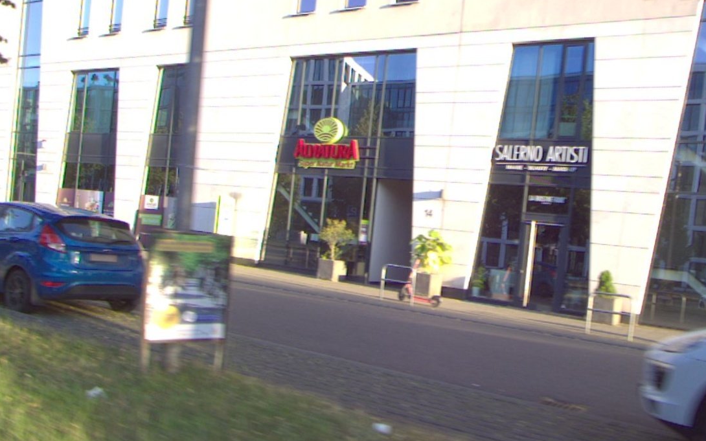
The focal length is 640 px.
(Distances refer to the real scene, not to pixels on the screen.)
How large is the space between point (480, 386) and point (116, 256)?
5425 millimetres

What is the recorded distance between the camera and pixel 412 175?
1899 centimetres

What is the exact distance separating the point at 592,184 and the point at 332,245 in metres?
7.99

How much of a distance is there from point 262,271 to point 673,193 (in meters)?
12.7

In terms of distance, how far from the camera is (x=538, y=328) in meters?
12.6

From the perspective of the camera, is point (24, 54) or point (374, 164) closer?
point (374, 164)

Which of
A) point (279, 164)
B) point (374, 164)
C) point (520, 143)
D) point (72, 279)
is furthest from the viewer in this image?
point (279, 164)

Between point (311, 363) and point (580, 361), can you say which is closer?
point (311, 363)

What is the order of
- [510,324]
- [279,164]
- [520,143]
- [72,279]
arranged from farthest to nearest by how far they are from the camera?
1. [279,164]
2. [520,143]
3. [510,324]
4. [72,279]

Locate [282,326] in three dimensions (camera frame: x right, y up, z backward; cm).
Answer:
(-113, -166, -1051)

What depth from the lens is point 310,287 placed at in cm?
1708

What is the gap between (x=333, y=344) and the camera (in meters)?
9.20

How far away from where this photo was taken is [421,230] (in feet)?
60.4

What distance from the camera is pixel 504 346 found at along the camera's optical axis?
33.8ft

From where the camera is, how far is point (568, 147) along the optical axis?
16.1 m

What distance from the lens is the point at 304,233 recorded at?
25.4 metres

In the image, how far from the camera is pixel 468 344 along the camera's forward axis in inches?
401

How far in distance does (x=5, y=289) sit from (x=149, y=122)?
701 inches

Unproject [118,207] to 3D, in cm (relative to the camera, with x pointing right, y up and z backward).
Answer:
(-906, 43, -2666)

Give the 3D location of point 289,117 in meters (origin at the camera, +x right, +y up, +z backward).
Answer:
(-2.03, 3.29, -22.13)

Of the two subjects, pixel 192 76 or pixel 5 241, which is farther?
pixel 5 241

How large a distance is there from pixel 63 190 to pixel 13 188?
156 inches

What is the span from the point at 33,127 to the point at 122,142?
307 inches
